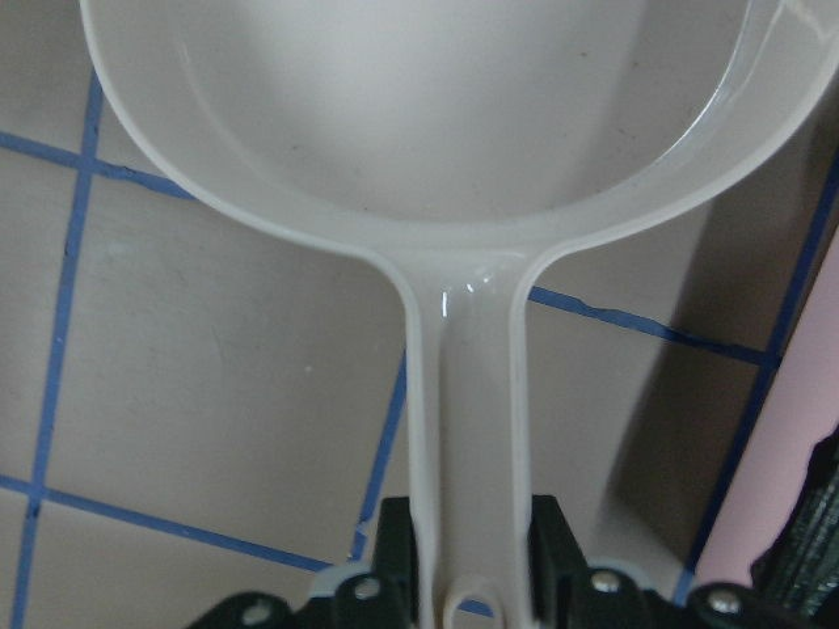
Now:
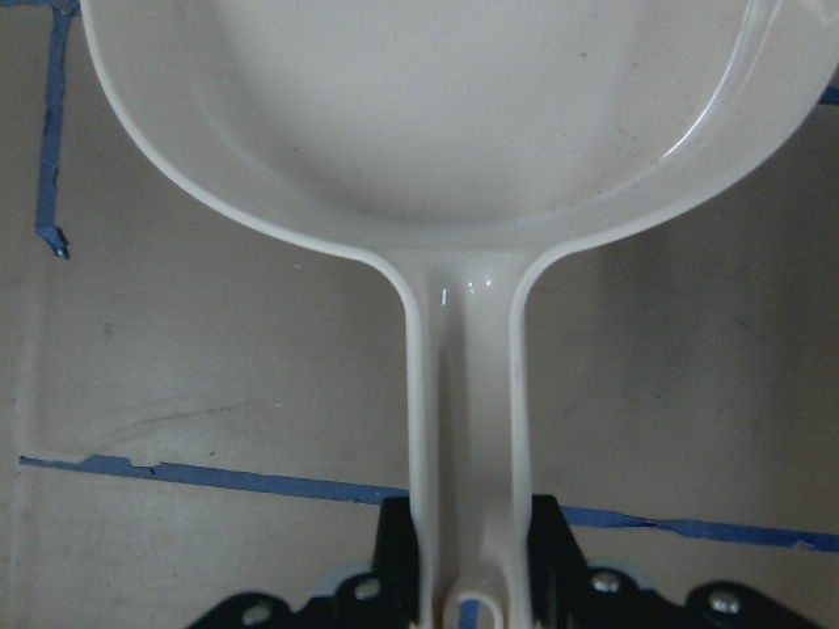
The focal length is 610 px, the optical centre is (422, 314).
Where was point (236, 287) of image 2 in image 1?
out of view
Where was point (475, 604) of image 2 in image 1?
moved
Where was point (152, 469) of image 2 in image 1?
out of view
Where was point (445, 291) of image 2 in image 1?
moved
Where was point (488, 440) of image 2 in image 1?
moved
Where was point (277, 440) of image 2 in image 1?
out of view
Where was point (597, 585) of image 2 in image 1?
on the gripper
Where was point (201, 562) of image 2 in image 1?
out of view
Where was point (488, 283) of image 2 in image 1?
moved
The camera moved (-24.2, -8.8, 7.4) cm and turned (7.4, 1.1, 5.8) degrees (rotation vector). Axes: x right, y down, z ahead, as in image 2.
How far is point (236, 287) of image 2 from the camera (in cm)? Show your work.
In image 1: out of view, so can't triangulate
Depth by eye ≈ 32.1 cm
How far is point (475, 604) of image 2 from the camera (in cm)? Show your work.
In image 1: it moved, so can't triangulate
Depth by eye ≈ 14.0 cm
